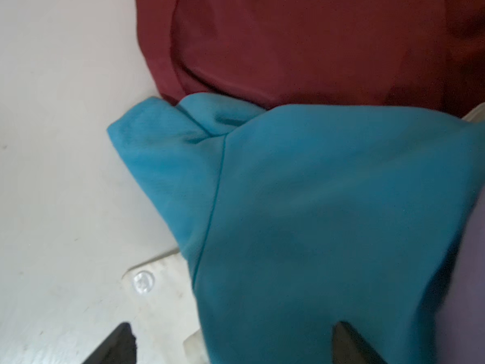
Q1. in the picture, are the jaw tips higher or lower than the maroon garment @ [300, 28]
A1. lower

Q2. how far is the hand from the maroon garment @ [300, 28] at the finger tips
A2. 5.8 inches

